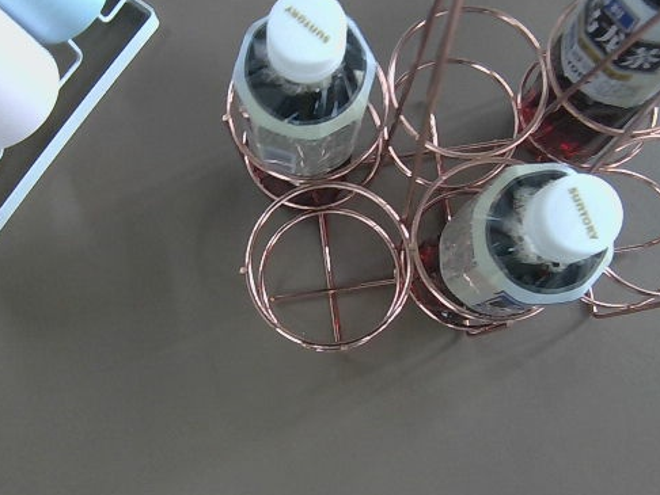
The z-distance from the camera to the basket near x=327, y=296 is 43.6 centimetres.
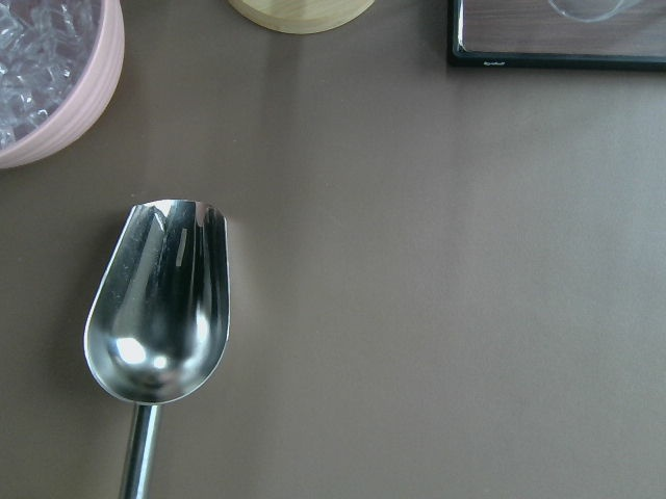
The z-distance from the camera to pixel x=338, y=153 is 37.5 centimetres.
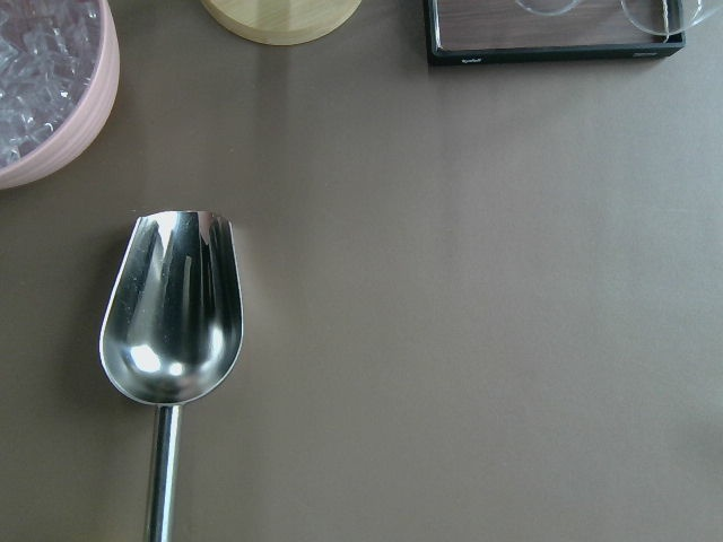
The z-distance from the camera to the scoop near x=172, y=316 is 38.4 centimetres.
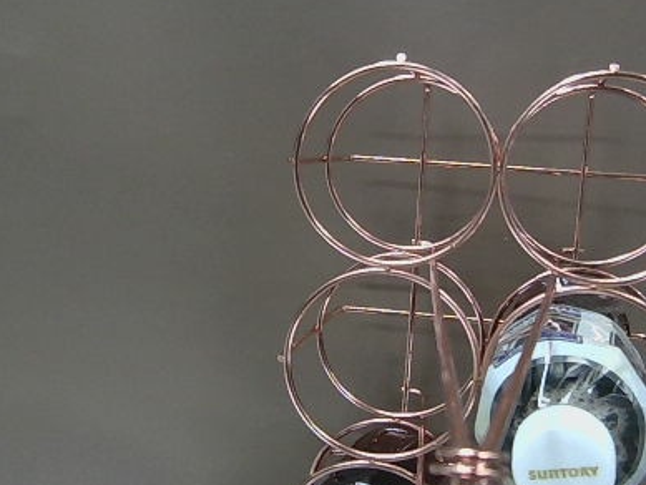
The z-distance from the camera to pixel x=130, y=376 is 49.7 centimetres.
